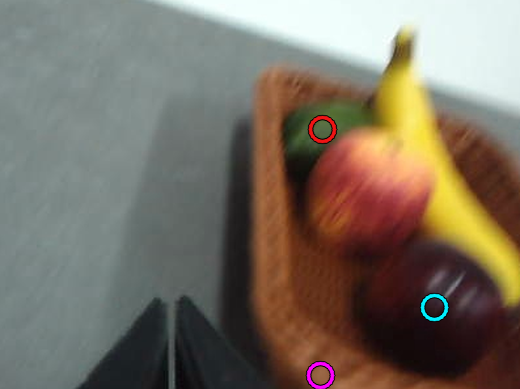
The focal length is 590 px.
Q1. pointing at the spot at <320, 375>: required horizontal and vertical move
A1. 2.1 in to the right; 2.9 in down

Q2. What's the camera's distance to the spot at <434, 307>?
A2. 10.5 in

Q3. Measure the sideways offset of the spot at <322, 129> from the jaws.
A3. 3.9 in to the right

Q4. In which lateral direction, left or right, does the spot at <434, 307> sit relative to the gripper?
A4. right

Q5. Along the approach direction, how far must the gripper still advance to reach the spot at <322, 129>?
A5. 11.1 in

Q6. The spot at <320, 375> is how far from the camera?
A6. 8.6 in

